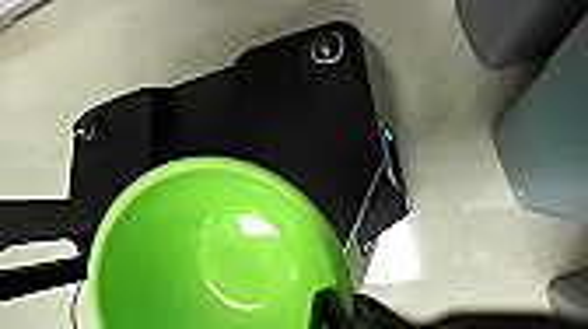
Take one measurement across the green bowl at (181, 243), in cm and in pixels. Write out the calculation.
True size ≈ 12.0 cm
Endpoints: (96, 243), (337, 243)
Size in the image = 337 − 96 = 241 px
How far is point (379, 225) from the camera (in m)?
0.487
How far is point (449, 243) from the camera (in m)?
0.662
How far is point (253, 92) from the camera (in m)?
0.532
